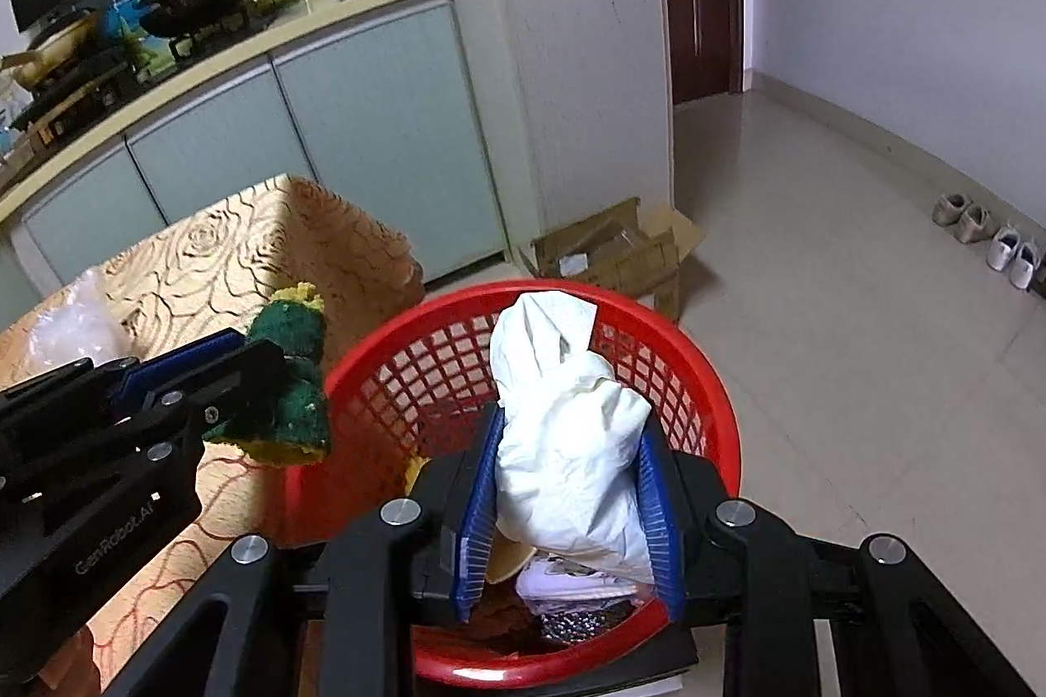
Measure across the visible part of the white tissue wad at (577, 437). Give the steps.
True size ≈ 2.8 cm
Endpoints: (501, 441), (640, 435)
Apparent size = √((640 - 501)² + (441 - 435)²) = 139 px
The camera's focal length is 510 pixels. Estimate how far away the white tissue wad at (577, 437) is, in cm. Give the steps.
Depth = focal length × true size / apparent size = 510 × 2.8 / 139 = 10.3 cm
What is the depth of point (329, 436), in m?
0.15
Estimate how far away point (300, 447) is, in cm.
14.0
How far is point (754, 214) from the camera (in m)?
1.40
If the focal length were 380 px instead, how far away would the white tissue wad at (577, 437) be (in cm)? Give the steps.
Depth = focal length × true size / apparent size = 380 × 2.8 / 139 = 7.7 cm
